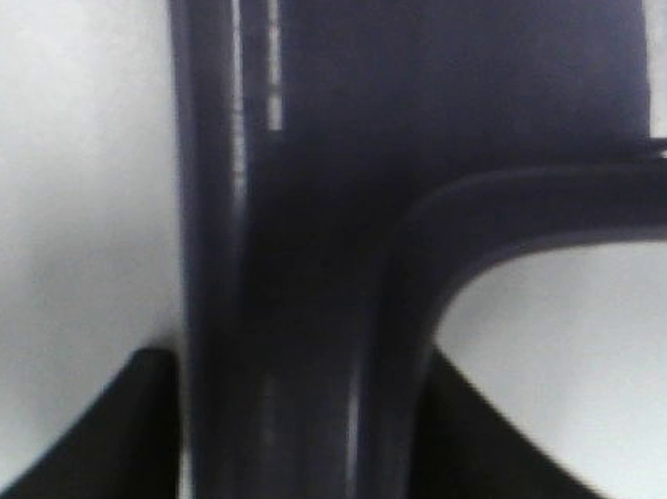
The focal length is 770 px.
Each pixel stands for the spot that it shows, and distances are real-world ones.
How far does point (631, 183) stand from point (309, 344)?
0.182 feet

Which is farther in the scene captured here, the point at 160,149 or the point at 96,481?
the point at 160,149

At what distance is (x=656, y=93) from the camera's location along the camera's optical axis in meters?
0.118

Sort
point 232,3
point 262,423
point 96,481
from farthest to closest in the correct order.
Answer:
point 262,423
point 232,3
point 96,481

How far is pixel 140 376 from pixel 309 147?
40 mm

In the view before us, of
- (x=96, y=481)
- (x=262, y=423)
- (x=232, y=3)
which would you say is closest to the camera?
(x=96, y=481)

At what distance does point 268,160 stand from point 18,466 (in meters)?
0.067

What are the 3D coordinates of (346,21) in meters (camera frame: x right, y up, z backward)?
(0.002, 0.032, -0.106)

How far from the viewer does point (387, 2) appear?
4.17 inches

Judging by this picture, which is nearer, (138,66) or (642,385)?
(138,66)

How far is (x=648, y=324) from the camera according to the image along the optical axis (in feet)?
0.434

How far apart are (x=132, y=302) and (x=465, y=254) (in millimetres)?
52

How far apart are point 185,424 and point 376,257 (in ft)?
0.141

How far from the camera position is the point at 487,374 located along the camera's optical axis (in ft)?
0.433

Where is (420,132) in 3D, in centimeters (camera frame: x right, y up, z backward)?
(1.3, 1.7, -11.4)

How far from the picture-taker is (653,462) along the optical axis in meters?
0.144

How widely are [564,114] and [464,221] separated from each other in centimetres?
2.1

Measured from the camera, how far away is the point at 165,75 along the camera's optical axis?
4.13 inches

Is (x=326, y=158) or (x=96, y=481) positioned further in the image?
(x=326, y=158)

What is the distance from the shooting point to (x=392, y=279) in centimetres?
12.3

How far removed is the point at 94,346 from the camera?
120 mm

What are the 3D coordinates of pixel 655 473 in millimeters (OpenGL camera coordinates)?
(57, -39, -145)

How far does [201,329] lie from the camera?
0.403 feet
